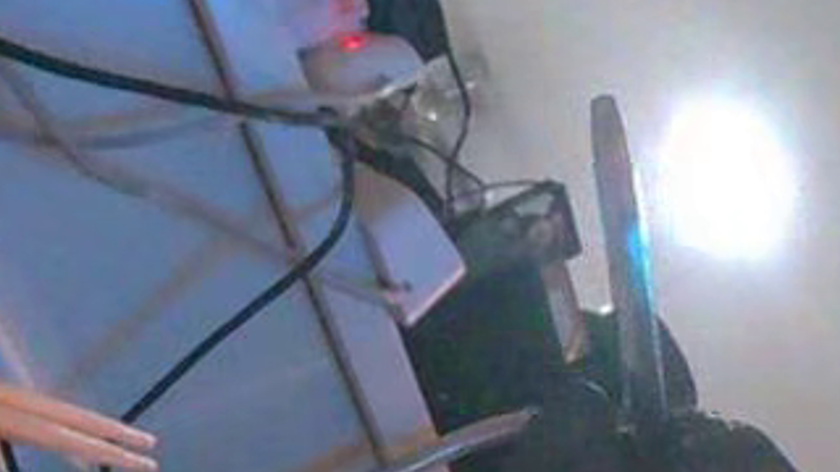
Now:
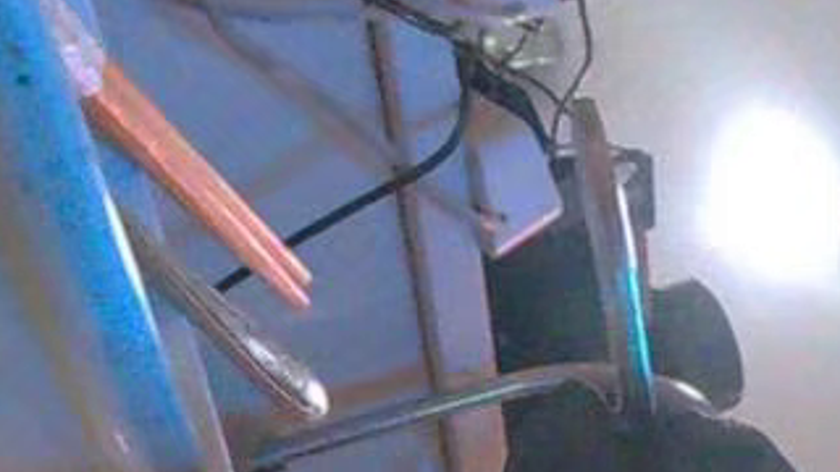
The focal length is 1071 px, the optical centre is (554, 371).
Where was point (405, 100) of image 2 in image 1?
[287, 192]
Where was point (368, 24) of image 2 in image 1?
[239, 125]
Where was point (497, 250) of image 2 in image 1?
[409, 318]
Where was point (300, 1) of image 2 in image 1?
[161, 117]
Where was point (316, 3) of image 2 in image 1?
[173, 120]
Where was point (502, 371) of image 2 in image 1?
[441, 432]
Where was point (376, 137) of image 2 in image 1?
[264, 234]
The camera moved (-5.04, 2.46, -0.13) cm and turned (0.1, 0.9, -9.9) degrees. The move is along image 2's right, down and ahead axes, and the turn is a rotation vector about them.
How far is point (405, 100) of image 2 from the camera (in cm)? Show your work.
Match in image 1: (287, 192)
Lens distortion: small
Without the rotation = (287, 192) rotated by (-0.1, -0.9, 9.9) degrees = (304, 148)
Parallax in x = 304 - 405 = -101 px
Pixels from centre = 304 - 554 = -250 px
Depth = (focal length × move right - pixels from centre × move ahead) / parallax = (1071 × (-5.04) - (-250) × (-0.13)) / (-101) = (-5397.84 - 32.5) / (-101) = -5430.34 / (-101) = 53.8 cm
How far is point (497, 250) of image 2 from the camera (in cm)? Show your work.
Match in image 1: (409, 318)
Lens distortion: small
Without the rotation = (409, 318) rotated by (-0.1, -0.9, 9.9) degrees = (403, 294)
Parallax in x = 403 - 497 = -94 px
Pixels from centre = 403 - 554 = -151 px
Depth = (focal length × move right - pixels from centre × move ahead) / parallax = (1071 × (-5.04) - (-151) × (-0.13)) / (-94) = (-5397.84 - 19.63) / (-94) = -5417.47 / (-94) = 57.6 cm
